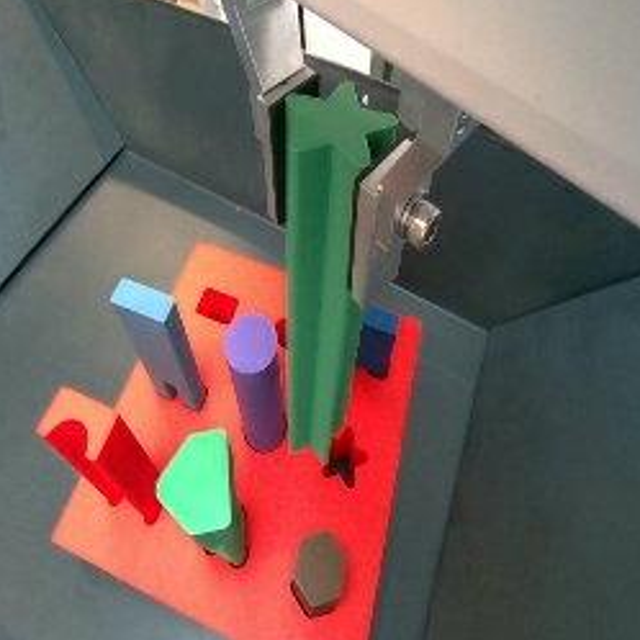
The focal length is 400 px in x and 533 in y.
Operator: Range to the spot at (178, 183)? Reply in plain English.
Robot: In camera coordinates, the spot at (178, 183) has a depth of 510 mm.
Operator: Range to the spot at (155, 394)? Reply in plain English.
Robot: In camera coordinates, the spot at (155, 394) has a depth of 334 mm.
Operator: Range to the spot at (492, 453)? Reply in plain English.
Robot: In camera coordinates, the spot at (492, 453) has a depth of 347 mm.
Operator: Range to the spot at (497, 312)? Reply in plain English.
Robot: In camera coordinates, the spot at (497, 312) has a depth of 416 mm.
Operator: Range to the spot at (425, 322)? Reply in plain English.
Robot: In camera coordinates, the spot at (425, 322) has a depth of 433 mm.
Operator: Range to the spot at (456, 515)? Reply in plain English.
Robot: In camera coordinates, the spot at (456, 515) has a depth of 340 mm.
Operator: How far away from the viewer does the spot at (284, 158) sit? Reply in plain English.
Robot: In camera coordinates, the spot at (284, 158) has a depth of 139 mm.
